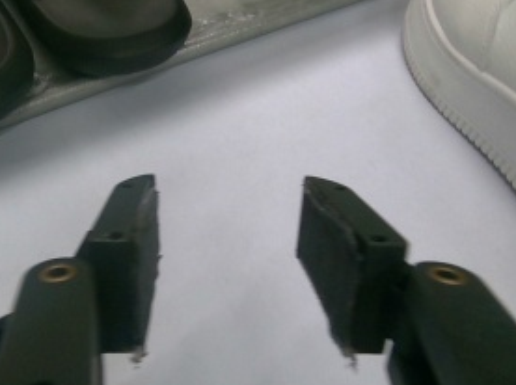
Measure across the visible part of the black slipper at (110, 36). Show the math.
Real size ≈ 7.9 cm
Opposite edges: (38, 36), (187, 36)
Size in the image = 187 − 38 = 149 px
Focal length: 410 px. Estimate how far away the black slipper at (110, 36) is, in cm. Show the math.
Depth = focal length × real size ÷ size in the image = 410 × 7.9 ÷ 149 = 21.7 cm
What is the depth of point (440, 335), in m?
0.062
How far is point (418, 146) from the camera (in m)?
0.218
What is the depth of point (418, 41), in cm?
25.0
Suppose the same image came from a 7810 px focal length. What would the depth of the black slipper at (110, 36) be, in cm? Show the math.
Depth = focal length × real size ÷ size in the image = 7810 × 7.9 ÷ 149 = 414.1 cm
